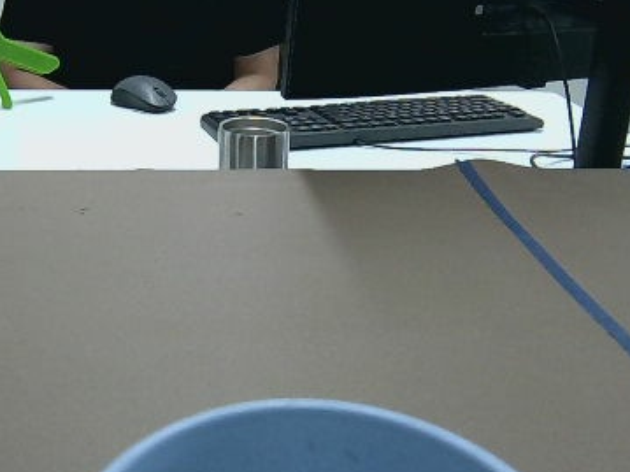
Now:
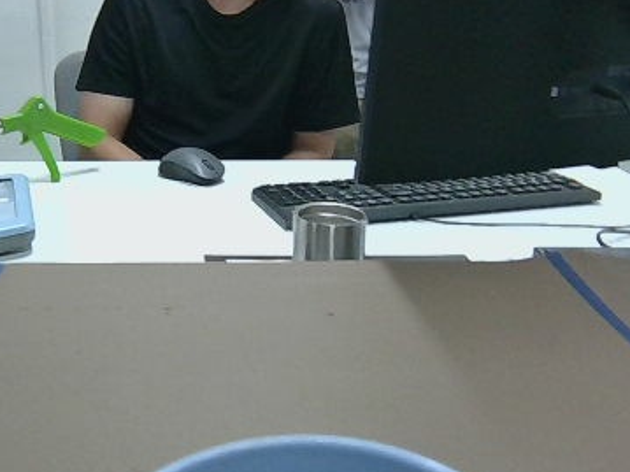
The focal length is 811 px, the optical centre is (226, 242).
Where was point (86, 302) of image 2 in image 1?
[5, 204]
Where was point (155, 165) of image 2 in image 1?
[107, 94]
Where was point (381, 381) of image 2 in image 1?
[276, 270]
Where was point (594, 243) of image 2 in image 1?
[526, 164]
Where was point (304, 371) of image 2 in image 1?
[204, 261]
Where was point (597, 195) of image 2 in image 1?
[540, 123]
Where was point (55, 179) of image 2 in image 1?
[6, 107]
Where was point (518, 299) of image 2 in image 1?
[423, 202]
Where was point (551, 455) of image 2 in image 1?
[421, 329]
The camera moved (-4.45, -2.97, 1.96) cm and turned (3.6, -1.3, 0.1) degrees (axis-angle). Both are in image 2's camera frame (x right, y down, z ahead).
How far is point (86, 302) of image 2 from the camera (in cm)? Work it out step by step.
Same point in image 1: (5, 204)
Lens distortion: small
Without the rotation = (5, 204) rotated by (-3.6, 1.3, -0.1) degrees = (25, 255)
Shift in x = 25 - 86 = -61 px
Pixels from centre = 25 - 226 = -201 px
Depth = (focal length × move right - pixels from centre × move ahead) / shift = (811 × (-4.45) - (-201) × 1.96) / (-61) = (-3608.95 - (-393.96)) / (-61) = -3214.99 / (-61) = 52.7 cm
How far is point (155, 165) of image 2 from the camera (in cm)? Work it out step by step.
Same point in image 1: (107, 94)
Lens distortion: small
Without the rotation = (107, 94) rotated by (-3.6, 1.3, -0.1) degrees = (127, 147)
Shift in x = 127 - 155 = -28 px
Pixels from centre = 127 - 226 = -99 px
Depth = (focal length × move right - pixels from centre × move ahead) / shift = (811 × (-4.45) - (-99) × 1.96) / (-28) = (-3608.95 - (-194.04)) / (-28) = -3414.91 / (-28) = 122.0 cm
